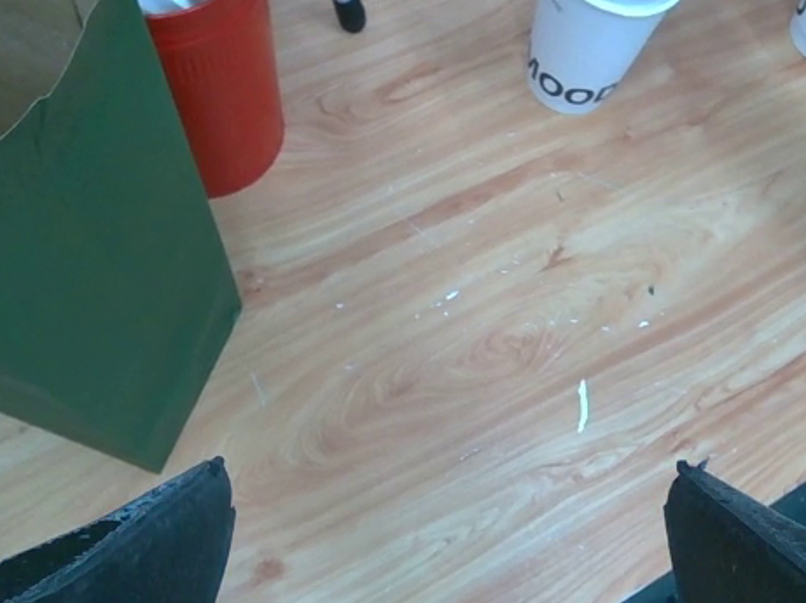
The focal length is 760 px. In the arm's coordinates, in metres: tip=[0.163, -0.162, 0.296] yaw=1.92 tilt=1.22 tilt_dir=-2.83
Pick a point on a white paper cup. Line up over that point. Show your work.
White paper cup: at (593, 27)
Where the gripper would land: (385, 586)
Gap right in the image ≈ 0.104 m
Gap up in the image ≈ 0.313 m
Image right, in the arm's axes = (cos(yaw), sin(yaw)) = (cos(1.92), sin(1.92)) = (-0.342, 0.940)
Image up, in the arm's axes = (-sin(yaw), cos(yaw)) = (-0.940, -0.342)
Move = gap right × image right + gap up × image up = 0.104 × (-0.342, 0.940) + 0.313 × (-0.940, -0.342) = (-0.330, -0.009) m
New position = tip + move = (0.163, -0.162) + (-0.330, -0.009) = (-0.167, -0.171) m
Length of the move = √((-0.330)² + (-0.009)²) = 0.330 m
Lined up before moving (within 0.02 m)? 0.330 ≥ 0.02, so no
